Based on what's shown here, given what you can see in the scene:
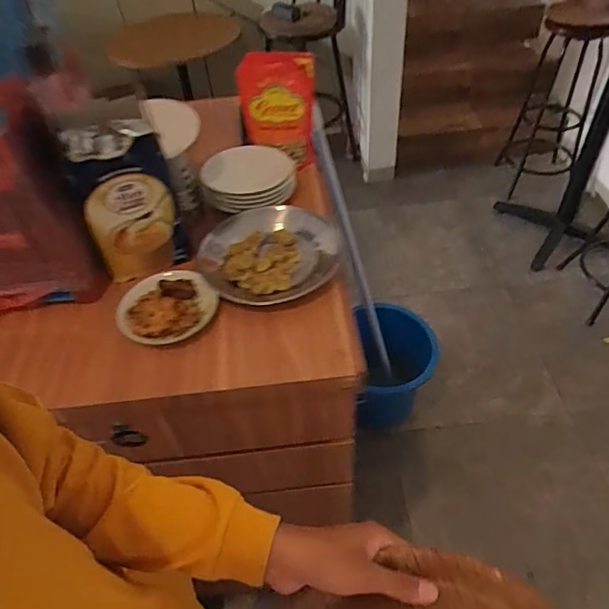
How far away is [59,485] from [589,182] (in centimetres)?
222.6

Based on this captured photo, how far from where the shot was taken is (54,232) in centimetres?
62.8

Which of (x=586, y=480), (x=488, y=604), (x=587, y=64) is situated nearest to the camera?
(x=488, y=604)

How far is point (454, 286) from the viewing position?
6.741ft

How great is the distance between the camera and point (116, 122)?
2.112 feet

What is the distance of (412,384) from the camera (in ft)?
4.53

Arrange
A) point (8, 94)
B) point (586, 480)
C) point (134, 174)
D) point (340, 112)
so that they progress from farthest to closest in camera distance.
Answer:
point (340, 112), point (586, 480), point (134, 174), point (8, 94)

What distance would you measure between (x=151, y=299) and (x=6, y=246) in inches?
7.71

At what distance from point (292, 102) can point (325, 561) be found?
737 millimetres

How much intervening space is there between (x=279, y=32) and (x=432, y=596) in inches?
97.98

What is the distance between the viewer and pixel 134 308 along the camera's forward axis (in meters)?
0.68

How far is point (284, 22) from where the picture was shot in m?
2.24

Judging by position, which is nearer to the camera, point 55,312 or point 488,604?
point 488,604

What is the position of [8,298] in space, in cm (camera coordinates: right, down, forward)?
(-42.5, -0.9, 71.9)

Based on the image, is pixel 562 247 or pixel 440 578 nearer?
pixel 440 578

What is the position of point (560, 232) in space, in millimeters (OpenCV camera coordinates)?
(1074, -304, 2100)

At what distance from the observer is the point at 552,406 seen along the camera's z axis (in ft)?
5.40

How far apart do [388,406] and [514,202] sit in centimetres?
146.0

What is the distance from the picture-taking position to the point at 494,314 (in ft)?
6.45

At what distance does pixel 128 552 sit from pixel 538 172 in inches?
104.34

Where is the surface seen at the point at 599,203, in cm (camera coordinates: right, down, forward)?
(121.6, -41.6, 206.0)

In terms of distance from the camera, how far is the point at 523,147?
2461mm

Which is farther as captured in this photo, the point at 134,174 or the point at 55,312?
the point at 55,312
